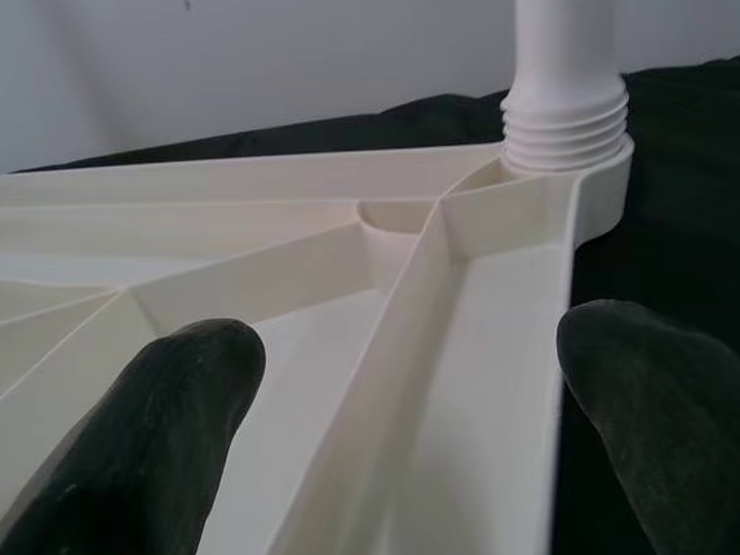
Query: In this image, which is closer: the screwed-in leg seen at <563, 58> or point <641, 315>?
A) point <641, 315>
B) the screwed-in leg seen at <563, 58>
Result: A
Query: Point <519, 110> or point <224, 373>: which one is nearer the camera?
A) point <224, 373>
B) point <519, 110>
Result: A
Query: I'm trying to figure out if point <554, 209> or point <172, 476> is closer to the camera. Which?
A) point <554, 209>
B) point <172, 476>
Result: B
